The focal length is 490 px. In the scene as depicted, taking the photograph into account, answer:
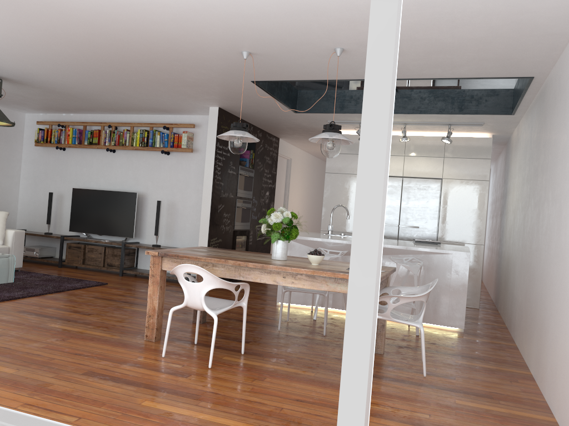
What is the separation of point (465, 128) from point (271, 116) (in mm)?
2728

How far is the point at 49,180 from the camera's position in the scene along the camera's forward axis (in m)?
8.32

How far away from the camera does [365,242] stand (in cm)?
157

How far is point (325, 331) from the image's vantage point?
4.83 meters

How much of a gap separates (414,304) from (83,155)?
5.85m

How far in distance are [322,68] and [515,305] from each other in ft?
10.4

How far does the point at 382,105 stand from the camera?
1.56 m

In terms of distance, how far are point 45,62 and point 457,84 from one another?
4.56 m

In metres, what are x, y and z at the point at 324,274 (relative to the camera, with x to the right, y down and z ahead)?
(0.29, 0.44, 3.51)

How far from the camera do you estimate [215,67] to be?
486 cm

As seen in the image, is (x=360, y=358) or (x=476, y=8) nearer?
(x=360, y=358)

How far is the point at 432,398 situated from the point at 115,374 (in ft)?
6.74

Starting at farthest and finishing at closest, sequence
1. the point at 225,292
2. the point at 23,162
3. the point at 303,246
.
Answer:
the point at 23,162
the point at 225,292
the point at 303,246

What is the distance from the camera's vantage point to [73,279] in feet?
21.8

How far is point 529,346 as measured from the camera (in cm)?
414

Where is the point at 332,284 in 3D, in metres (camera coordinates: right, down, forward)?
(0.34, 0.52, 3.55)

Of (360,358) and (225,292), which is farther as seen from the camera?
(225,292)

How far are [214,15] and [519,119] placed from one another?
4.19m

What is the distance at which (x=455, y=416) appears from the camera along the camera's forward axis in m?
2.93

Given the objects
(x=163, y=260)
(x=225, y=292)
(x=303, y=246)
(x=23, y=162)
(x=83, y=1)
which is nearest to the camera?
(x=83, y=1)

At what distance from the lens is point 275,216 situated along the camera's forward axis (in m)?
4.05

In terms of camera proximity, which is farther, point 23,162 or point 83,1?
point 23,162

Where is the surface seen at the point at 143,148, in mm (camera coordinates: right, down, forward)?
(-2157, -991, 7545)
